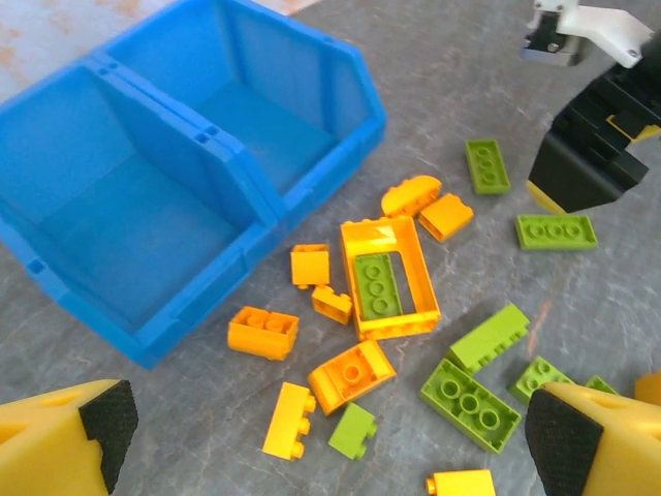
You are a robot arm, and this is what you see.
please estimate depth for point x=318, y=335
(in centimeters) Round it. Approximately 34 centimeters
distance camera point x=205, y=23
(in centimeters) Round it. Approximately 44 centimeters
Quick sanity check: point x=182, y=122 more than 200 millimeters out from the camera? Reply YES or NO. YES
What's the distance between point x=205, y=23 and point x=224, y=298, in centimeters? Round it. Approximately 31 centimeters
